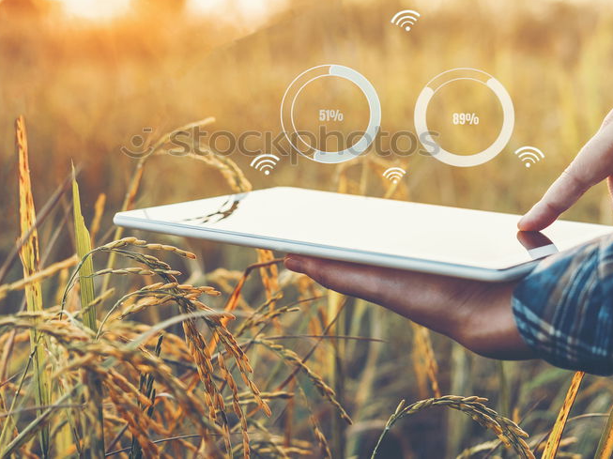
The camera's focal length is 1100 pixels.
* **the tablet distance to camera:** 52.9 cm
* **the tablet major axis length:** 24.0 cm
